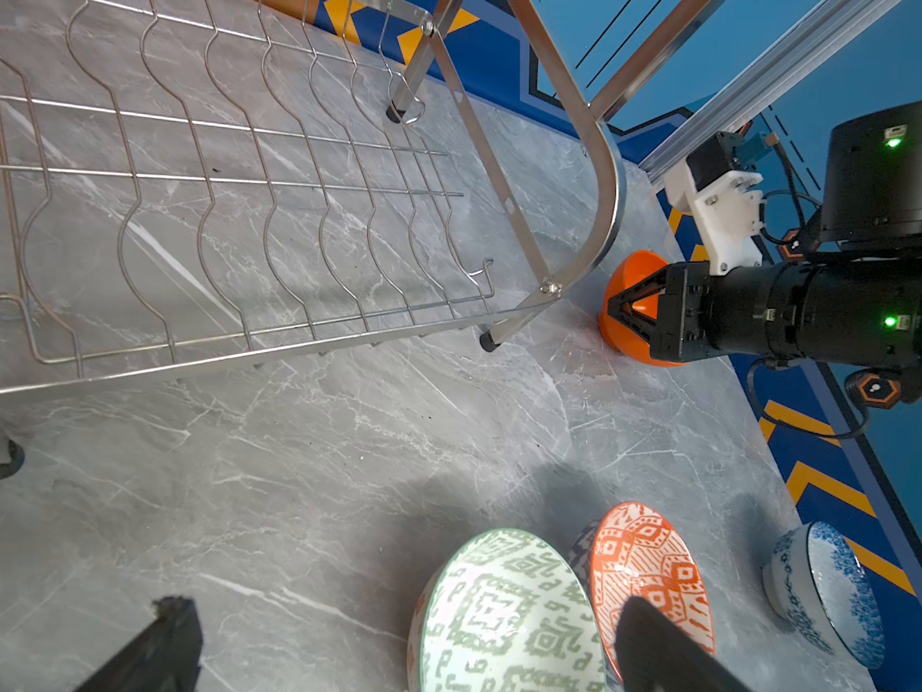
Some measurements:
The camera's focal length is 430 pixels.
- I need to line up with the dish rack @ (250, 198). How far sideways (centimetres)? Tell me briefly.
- For the dish rack: 10.9cm left.
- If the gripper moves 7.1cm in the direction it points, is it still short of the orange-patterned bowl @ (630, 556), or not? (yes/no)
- Yes.
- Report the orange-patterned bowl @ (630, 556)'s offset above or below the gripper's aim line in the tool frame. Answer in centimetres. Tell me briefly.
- Move the gripper 17.2cm down.
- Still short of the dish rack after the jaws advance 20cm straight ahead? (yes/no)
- Yes.
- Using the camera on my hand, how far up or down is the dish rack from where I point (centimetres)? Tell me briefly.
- It's 5.6cm up.
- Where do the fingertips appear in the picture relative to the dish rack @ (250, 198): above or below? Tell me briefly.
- In the picture, the fingertips are below the dish rack @ (250, 198).
